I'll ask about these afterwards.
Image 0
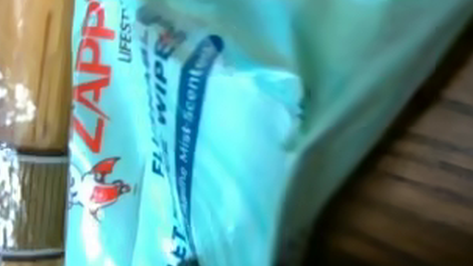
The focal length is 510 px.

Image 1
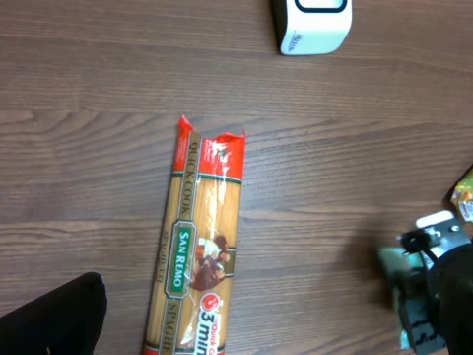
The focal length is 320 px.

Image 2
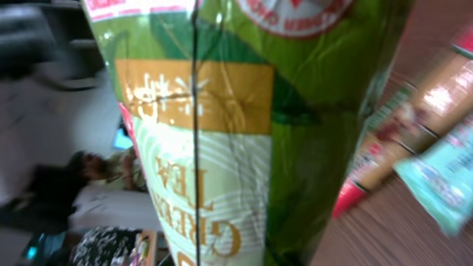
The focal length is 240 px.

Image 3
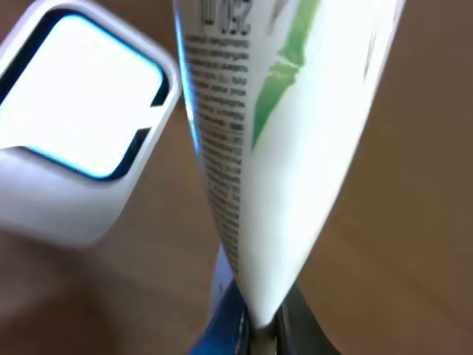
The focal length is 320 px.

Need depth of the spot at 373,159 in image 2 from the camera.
30.3 centimetres.
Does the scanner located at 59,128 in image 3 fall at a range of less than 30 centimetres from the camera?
Yes
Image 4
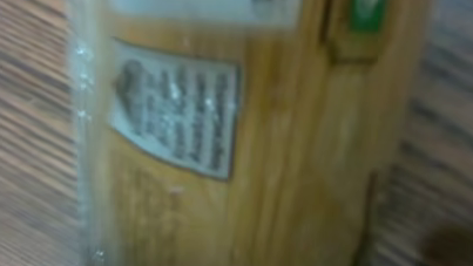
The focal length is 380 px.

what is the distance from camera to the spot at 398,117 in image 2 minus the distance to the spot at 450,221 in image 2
6.5 centimetres farther.
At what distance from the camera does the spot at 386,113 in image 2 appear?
Around 30.7 centimetres.
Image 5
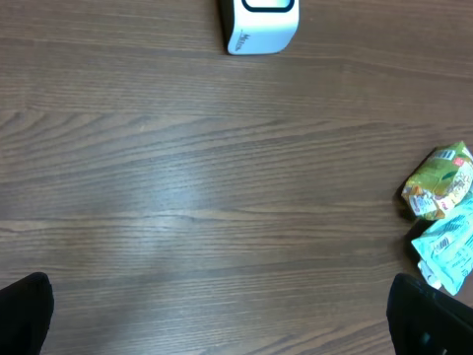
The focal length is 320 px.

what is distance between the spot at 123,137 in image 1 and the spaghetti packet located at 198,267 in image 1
Roughly 17.4 centimetres in a straight line.
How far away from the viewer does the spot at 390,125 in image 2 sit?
Somewhere near 29.5 centimetres.
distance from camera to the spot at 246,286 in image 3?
About 7.4 centimetres from the camera.
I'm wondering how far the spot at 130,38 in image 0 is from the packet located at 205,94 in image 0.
2.2 centimetres
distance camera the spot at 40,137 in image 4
I'd say 11.8 centimetres.
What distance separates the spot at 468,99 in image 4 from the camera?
8.8 centimetres, roughly.
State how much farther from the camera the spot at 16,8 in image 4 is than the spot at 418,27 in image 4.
2.1 centimetres behind.
